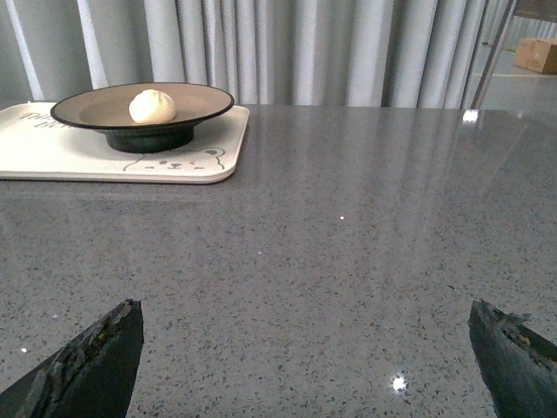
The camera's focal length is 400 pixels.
[request] Give me the range from the camera to the spot at pixel x=455, y=298. I need it in centimeters.
[reply] 27.4
[request] Determine the distance from the spot at pixel x=455, y=298 to the spot at pixel x=325, y=350. I need it in centimeters.
[reply] 10.5
[request] Which is more close to camera, the spot at pixel x=160, y=79 or the spot at pixel x=185, y=280?
[reply] spot at pixel x=185, y=280
[request] depth from camera for the spot at pixel x=330, y=312
I need it in centimeters.
[reply] 25.8
[request] What is the distance between the camera and the spot at pixel x=325, y=350, in centimeters?
[reply] 23.0
[request] closer one? the spot at pixel x=369, y=55 / the spot at pixel x=455, y=215
[reply] spot at pixel x=455, y=215
